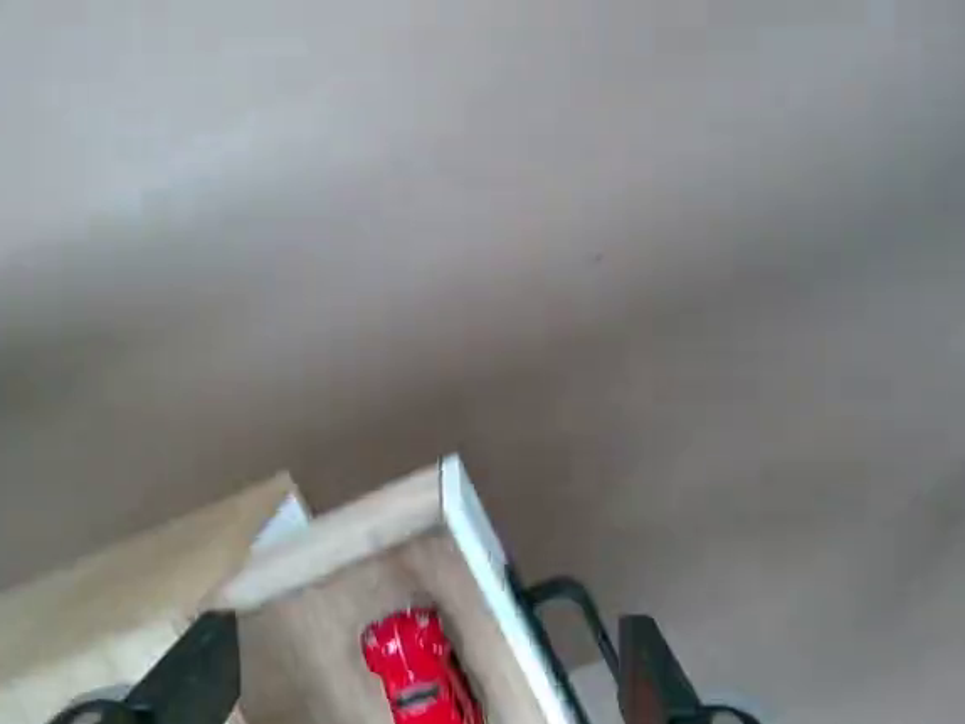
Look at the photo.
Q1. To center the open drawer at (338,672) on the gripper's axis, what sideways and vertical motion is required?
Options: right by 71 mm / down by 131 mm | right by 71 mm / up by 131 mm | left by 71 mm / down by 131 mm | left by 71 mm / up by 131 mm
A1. left by 71 mm / down by 131 mm

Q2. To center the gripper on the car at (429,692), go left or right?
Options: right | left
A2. left

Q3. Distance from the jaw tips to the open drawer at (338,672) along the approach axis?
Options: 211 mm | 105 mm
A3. 211 mm

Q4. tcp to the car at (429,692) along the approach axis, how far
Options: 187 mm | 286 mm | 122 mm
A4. 187 mm

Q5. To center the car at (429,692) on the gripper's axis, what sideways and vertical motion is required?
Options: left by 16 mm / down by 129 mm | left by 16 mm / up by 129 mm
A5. left by 16 mm / down by 129 mm

